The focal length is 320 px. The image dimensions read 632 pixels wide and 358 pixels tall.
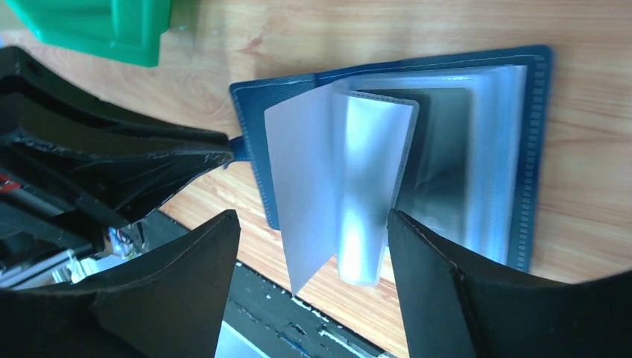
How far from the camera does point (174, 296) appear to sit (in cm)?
8.1

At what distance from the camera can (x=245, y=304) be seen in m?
0.345

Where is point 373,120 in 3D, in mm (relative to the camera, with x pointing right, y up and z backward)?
(26, 25, -139)

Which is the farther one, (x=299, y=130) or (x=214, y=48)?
(x=214, y=48)

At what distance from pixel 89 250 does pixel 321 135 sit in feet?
0.480

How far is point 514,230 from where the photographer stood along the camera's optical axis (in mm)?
142

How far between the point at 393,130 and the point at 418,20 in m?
0.048

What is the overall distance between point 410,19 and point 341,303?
0.200 m

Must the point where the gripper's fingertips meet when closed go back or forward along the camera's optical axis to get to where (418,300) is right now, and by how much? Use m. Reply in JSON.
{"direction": "back", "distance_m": 0.046}

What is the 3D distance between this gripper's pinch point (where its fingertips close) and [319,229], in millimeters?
23

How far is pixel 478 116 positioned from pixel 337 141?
0.061 m

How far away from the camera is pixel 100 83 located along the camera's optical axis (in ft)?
1.182

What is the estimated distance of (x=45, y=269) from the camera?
2.200 ft

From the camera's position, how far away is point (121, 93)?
339 millimetres

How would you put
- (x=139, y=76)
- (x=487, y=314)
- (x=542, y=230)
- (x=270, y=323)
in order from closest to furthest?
1. (x=487, y=314)
2. (x=542, y=230)
3. (x=139, y=76)
4. (x=270, y=323)

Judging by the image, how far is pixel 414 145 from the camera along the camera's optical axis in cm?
15.4

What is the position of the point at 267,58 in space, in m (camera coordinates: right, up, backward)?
(-0.028, 0.073, -0.196)

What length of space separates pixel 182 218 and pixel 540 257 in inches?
13.22

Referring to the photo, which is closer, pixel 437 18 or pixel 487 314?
pixel 487 314

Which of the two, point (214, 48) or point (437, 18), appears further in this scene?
point (214, 48)

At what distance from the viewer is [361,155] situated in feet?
0.479

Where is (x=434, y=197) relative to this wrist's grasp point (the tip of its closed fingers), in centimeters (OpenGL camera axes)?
(6.6, 0.8, -0.9)

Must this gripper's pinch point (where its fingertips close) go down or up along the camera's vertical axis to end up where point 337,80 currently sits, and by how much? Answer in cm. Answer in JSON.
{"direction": "up", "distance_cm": 6.6}

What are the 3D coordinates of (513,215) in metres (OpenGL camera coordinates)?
(0.089, -0.017, -0.140)

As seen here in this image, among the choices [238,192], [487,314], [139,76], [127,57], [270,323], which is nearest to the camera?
[487,314]

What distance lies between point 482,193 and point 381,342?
0.151 m

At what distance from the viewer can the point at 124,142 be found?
166 millimetres
